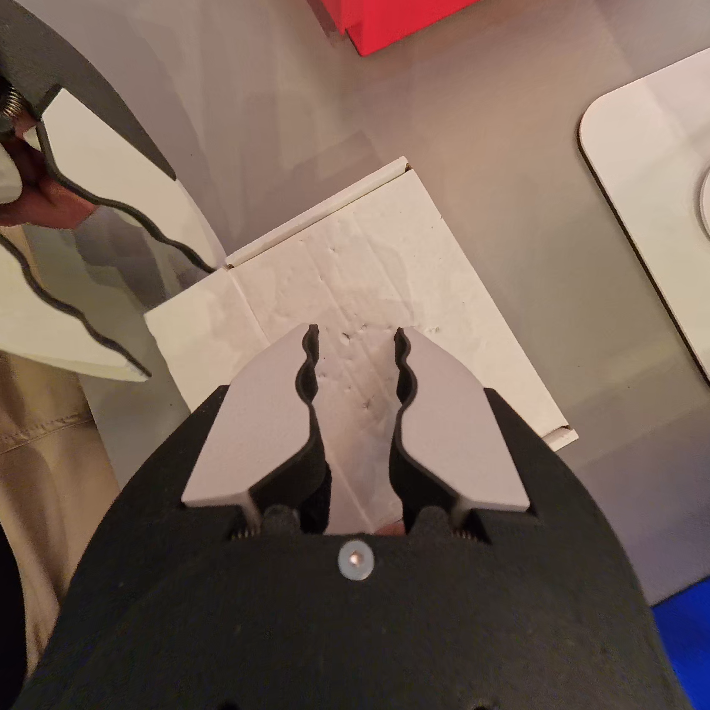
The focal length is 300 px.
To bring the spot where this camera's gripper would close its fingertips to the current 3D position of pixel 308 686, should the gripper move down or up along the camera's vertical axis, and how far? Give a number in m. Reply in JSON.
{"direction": "down", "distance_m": 0.052}

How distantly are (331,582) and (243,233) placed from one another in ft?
0.683

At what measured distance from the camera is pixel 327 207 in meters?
0.147

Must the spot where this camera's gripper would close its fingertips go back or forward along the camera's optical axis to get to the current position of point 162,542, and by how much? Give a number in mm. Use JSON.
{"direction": "back", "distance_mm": 89}

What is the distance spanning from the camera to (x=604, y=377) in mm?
193

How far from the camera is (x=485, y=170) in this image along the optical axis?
204mm

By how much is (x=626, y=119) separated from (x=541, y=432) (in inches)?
8.95

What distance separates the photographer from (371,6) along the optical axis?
17.7 cm

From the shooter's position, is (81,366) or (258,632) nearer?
(258,632)

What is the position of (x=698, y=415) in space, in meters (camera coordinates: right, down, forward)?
(0.220, 0.038, 0.191)

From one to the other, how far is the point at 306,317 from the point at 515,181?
17.6cm

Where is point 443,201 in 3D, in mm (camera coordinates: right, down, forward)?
(60, -105, 203)

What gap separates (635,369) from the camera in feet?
0.635

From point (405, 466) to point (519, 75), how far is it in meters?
0.280

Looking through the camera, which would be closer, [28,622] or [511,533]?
[511,533]

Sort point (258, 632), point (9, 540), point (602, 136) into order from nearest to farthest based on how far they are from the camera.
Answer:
point (258, 632)
point (9, 540)
point (602, 136)

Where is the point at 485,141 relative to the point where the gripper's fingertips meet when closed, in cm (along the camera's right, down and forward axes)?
(8.9, -13.7, 6.2)

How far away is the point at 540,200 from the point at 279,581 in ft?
0.821

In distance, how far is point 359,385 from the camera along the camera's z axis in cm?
14.3

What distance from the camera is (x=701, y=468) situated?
0.188 m

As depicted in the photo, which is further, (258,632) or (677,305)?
(677,305)

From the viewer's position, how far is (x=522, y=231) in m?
0.201

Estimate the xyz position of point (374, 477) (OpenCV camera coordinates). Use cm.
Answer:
(0.9, 5.8, 14.0)

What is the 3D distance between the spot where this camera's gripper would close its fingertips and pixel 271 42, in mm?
229

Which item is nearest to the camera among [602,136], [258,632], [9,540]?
[258,632]

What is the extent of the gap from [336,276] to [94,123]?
0.353 feet

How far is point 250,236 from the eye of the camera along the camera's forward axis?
20.2cm
